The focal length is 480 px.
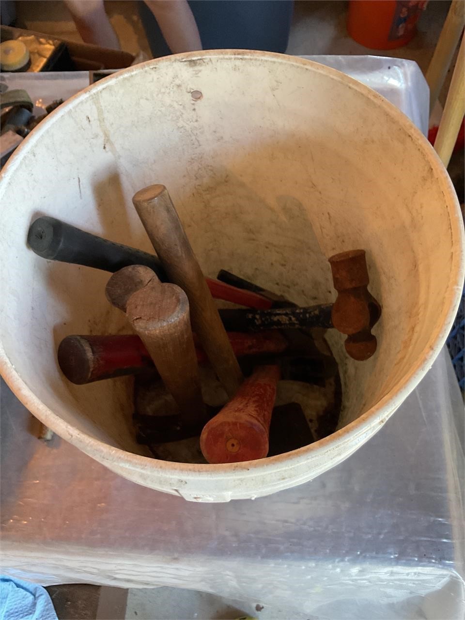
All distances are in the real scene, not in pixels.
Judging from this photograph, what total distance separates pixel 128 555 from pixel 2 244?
0.39 m

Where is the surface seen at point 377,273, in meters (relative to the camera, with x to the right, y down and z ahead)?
(0.17, -0.04, 0.56)

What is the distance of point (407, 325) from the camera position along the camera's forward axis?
1.48 ft

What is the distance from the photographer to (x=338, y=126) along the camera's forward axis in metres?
0.52

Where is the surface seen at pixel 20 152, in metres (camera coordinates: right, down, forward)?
(-0.20, -0.15, 0.45)

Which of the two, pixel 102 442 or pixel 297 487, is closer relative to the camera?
pixel 102 442

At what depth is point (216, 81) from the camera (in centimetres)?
52

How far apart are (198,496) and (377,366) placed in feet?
0.77

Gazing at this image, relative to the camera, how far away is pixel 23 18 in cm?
159

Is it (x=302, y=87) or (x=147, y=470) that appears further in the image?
(x=302, y=87)

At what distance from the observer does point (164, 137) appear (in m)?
0.58

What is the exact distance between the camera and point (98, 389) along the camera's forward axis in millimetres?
581

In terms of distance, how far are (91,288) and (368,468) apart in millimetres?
417

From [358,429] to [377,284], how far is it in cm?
28

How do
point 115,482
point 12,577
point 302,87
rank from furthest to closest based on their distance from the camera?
point 12,577 > point 115,482 > point 302,87

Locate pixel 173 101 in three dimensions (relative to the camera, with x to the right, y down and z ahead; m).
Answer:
(-0.07, -0.23, 0.54)

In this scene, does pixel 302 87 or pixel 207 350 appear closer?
pixel 302 87

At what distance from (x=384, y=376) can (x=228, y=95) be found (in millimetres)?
351

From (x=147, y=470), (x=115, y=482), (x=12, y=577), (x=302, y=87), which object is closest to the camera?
(x=147, y=470)

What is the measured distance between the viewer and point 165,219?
19.2 inches

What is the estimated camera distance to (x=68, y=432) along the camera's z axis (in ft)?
1.11

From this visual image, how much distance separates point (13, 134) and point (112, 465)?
1.95 feet

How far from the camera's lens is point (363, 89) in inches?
18.7
